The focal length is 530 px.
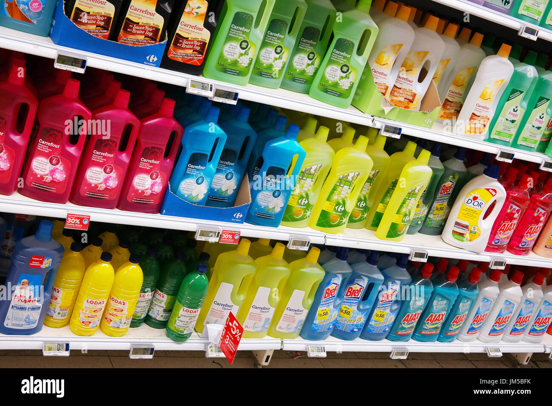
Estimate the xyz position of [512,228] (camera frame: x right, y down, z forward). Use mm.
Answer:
(1245, 135, 2770)

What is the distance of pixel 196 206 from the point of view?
2016 mm

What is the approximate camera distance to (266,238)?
229cm

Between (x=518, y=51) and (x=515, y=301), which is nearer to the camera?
(x=518, y=51)

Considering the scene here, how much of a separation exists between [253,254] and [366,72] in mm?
951

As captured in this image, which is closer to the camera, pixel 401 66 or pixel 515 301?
pixel 401 66

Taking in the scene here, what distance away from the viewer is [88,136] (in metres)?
1.84

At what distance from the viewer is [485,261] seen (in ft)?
8.94

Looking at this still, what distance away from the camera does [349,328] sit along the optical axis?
262cm

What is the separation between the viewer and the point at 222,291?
2258 mm

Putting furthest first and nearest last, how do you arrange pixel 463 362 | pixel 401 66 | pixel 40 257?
pixel 463 362 > pixel 401 66 > pixel 40 257

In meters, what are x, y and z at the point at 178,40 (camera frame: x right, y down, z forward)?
(-0.33, -0.55, 1.79)

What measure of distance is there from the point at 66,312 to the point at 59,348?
0.45 feet

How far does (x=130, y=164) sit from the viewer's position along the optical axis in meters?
1.89

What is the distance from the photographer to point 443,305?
2.78 meters

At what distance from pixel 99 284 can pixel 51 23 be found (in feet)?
3.09

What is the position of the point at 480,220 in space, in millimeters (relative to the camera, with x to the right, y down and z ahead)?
(1024, 86, 2627)

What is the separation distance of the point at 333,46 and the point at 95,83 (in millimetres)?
933

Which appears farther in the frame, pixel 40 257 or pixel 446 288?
pixel 446 288

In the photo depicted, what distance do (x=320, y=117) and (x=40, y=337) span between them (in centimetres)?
154

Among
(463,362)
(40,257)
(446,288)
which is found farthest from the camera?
(463,362)

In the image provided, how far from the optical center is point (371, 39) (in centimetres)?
207

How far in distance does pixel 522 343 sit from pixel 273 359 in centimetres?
155
